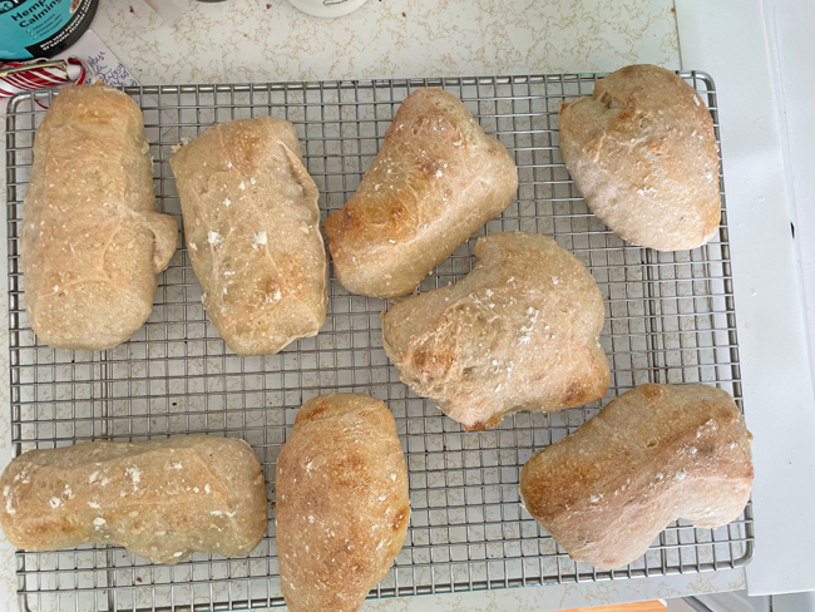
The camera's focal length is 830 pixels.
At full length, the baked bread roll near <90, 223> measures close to 15cm.
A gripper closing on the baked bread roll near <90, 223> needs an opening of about 9cm.
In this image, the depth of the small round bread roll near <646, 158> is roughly 48cm.
